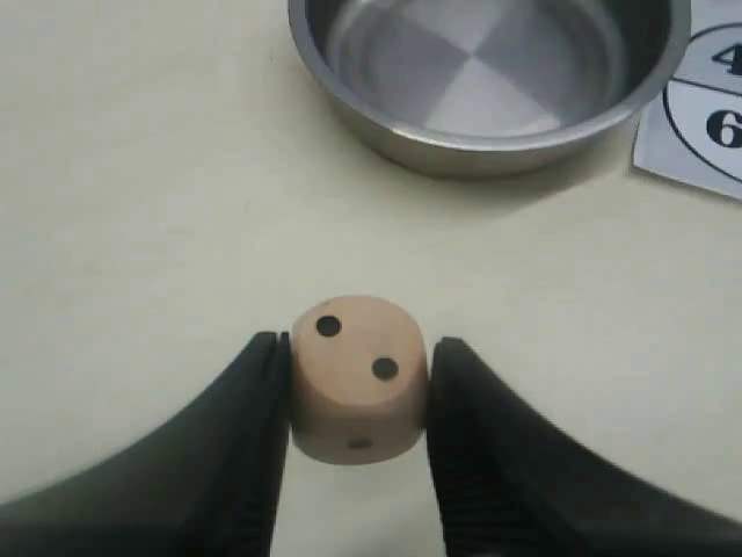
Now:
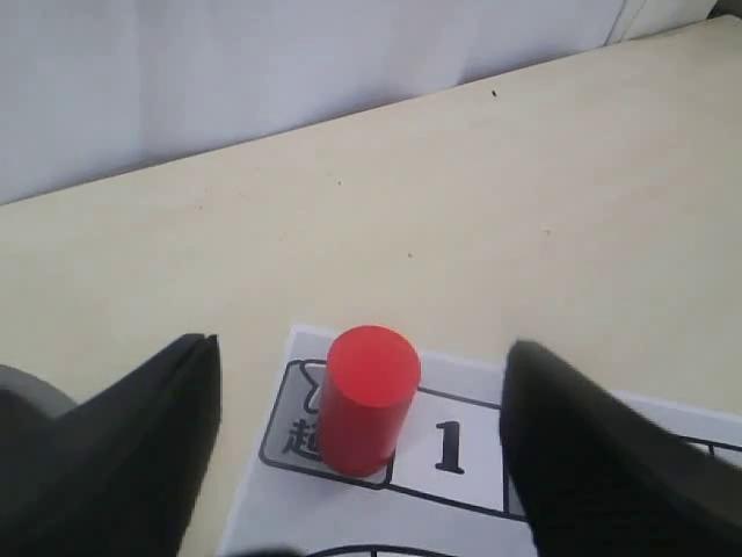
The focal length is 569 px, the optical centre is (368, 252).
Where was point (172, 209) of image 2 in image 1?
out of view
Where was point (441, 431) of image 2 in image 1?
out of view
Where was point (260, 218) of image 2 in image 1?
out of view
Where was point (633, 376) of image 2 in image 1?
out of view
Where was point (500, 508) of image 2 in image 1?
out of view
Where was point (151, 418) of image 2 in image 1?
on the gripper
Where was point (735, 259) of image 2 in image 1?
out of view
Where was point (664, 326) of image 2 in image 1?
out of view
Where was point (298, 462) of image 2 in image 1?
out of view
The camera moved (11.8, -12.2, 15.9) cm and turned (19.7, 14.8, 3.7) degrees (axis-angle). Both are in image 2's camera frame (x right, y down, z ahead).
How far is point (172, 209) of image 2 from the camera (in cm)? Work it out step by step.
Same point in image 1: out of view, so can't triangulate
Depth: about 32.0 cm
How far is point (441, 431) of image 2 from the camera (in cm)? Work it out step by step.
Same point in image 1: out of view, so can't triangulate
Depth: about 24.3 cm
